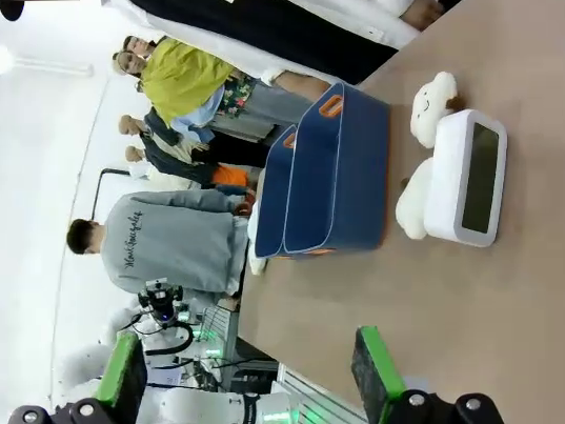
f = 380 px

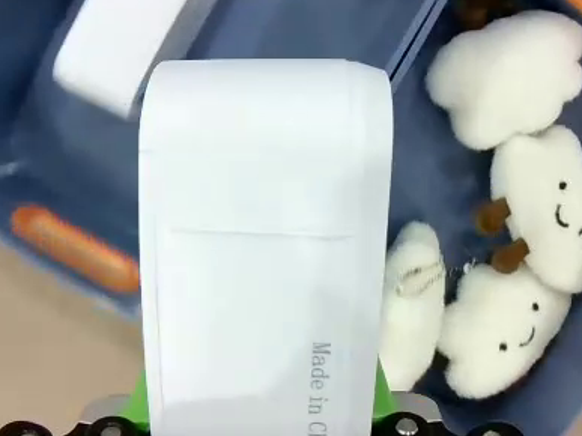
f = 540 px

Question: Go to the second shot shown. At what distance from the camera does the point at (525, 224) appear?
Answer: The camera depth at the point at (525, 224) is 0.29 meters.

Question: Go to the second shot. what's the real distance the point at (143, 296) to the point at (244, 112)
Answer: The real-world distance between the point at (143, 296) and the point at (244, 112) is approximately 0.04 meters.

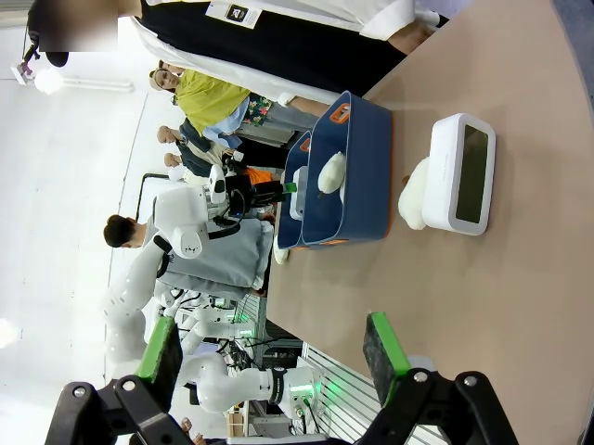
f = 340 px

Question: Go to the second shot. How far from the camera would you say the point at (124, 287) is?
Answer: The range from the camera to the point at (124, 287) is 0.27 meters.

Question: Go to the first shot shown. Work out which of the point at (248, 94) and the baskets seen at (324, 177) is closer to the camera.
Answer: In the comparison between the point at (248, 94) and the baskets seen at (324, 177), the closer to the camera is the baskets seen at (324, 177).

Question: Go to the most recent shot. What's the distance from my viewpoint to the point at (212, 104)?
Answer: The point at (212, 104) sits 2.12 meters from the camera.

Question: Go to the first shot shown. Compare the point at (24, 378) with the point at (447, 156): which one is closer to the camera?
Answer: Measured from the camera, the closer of the point at (24, 378) and the point at (447, 156) is the point at (447, 156).

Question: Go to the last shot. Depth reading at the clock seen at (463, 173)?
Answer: The clock seen at (463, 173) lies at roughly 0.34 meters from the camera.

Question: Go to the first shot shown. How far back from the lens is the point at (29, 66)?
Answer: The z-distance from the camera to the point at (29, 66) is 4.44 meters.

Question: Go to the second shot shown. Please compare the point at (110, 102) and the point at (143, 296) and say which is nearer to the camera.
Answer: When the point at (110, 102) and the point at (143, 296) are compared by distance to the camera, the closer is the point at (143, 296).

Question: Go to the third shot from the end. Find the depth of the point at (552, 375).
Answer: The point at (552, 375) is at a depth of 0.26 meters.

